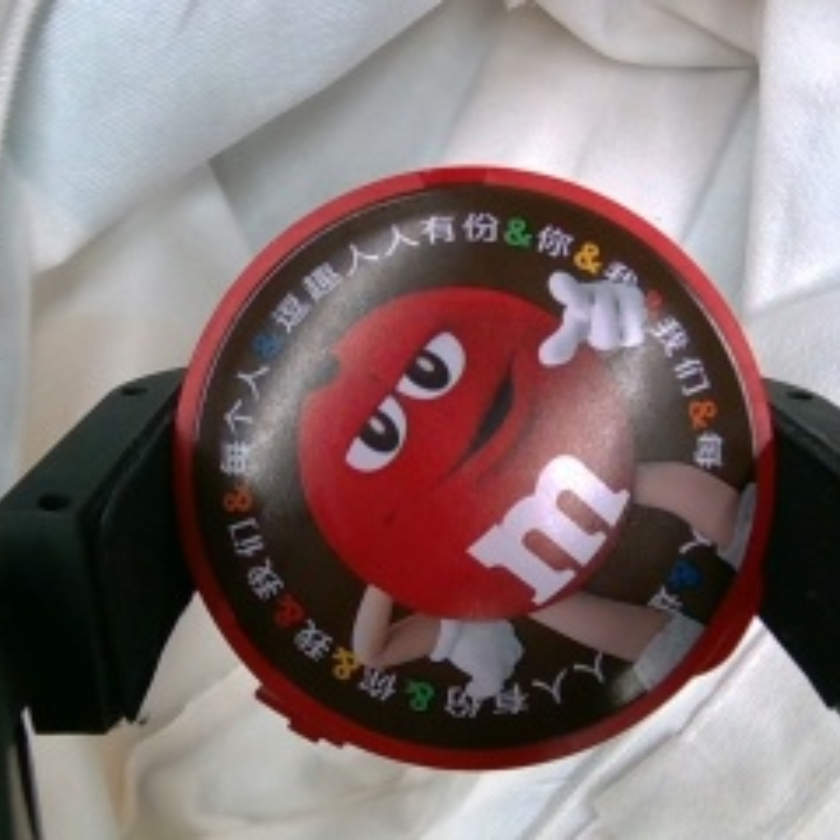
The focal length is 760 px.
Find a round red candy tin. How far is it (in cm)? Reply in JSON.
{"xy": [474, 442], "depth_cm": 7.1}
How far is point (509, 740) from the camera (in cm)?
7.1
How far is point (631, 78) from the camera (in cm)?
20.5
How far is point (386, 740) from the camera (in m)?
0.07
